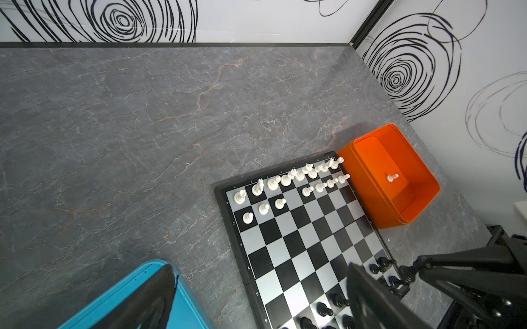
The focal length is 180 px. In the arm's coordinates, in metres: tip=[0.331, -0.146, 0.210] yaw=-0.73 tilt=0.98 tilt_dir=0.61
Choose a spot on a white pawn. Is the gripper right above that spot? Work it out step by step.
White pawn: pixel (280, 201)
Where the gripper would land: (214, 271)
Error right in the image ≈ 0.095 m
Error up in the image ≈ 0.095 m
Image right, in the arm's axes = (cos(yaw), sin(yaw)) = (cos(-0.73), sin(-0.73)) = (0.745, -0.667)
Image up, in the arm's axes = (-sin(yaw), cos(yaw)) = (0.667, 0.745)
Move = error right * image right + error up * image up = 0.095 * (0.745, -0.667) + 0.095 * (0.667, 0.745) = (0.134, 0.007) m
Goal = tip + move = (0.331, -0.146) + (0.134, 0.007) = (0.465, -0.139) m
Length of the move = sqrt(0.134^2 + 0.007^2) = 0.134 m
Lined up (within 0.02 m)? 0.134 >= 0.02, so no
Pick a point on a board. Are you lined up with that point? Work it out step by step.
Board: pixel (297, 247)
Where the gripper would land: (214, 271)
Error right in the image ≈ 0.127 m
Error up in the image ≈ 0.030 m
Image right, in the arm's axes = (cos(yaw), sin(yaw)) = (cos(-0.73), sin(-0.73)) = (0.745, -0.667)
Image up, in the arm's axes = (-sin(yaw), cos(yaw)) = (0.667, 0.745)
Move = error right * image right + error up * image up = 0.127 * (0.745, -0.667) + 0.030 * (0.667, 0.745) = (0.115, -0.062) m
Goal = tip + move = (0.331, -0.146) + (0.115, -0.062) = (0.446, -0.208) m
Length of the move = sqrt(0.115^2 + (-0.062)^2) = 0.131 m
Lined up (within 0.02 m)? 0.131 >= 0.02, so no
